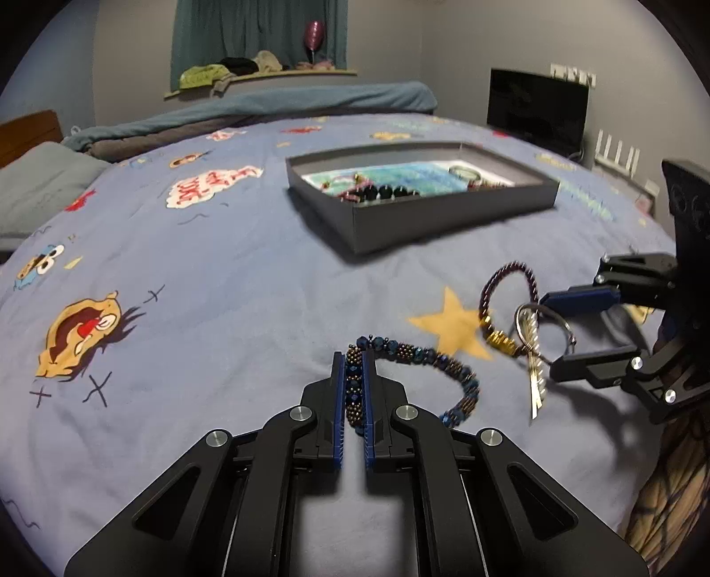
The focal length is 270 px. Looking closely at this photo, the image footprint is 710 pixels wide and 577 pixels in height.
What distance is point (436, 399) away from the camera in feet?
0.363

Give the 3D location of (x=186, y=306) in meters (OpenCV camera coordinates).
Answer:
(-0.109, 0.008, 0.151)

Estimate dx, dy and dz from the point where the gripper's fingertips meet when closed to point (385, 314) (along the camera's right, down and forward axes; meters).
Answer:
(0.016, -0.024, 0.014)

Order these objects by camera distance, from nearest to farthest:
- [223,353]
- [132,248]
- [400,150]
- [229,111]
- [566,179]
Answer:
[223,353]
[132,248]
[400,150]
[566,179]
[229,111]

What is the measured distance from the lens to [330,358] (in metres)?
0.122

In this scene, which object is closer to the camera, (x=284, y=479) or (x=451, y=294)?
(x=284, y=479)

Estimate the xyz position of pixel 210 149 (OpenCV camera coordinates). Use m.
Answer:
(-0.374, -0.371, 0.561)

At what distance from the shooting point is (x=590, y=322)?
138 millimetres

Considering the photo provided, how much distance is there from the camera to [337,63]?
1.737 metres

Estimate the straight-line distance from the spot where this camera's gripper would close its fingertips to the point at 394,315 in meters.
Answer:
0.034

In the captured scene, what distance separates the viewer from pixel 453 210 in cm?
19.5

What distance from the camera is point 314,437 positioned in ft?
0.238

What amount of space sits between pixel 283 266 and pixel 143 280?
121 mm

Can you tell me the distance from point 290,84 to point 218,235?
2.296 meters

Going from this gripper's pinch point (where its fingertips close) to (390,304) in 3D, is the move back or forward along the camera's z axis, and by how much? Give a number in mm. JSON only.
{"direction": "forward", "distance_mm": 20}

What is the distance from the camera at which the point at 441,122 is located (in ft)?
2.867

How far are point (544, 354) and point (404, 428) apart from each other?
10.7 cm

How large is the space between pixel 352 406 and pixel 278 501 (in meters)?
0.062

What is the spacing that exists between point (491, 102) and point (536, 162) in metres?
1.363

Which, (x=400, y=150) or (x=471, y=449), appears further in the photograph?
(x=400, y=150)

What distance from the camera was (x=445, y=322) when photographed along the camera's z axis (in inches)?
5.54

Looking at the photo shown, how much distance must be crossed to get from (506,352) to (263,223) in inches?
8.49

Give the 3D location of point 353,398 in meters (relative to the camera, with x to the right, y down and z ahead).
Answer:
(-0.001, 0.043, 0.106)

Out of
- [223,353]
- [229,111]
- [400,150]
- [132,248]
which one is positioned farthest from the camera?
[229,111]

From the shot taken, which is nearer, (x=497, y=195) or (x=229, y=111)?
(x=497, y=195)

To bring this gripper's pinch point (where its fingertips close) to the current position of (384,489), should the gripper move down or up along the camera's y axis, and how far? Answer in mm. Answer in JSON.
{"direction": "down", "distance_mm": 36}

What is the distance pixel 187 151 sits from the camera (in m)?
0.588
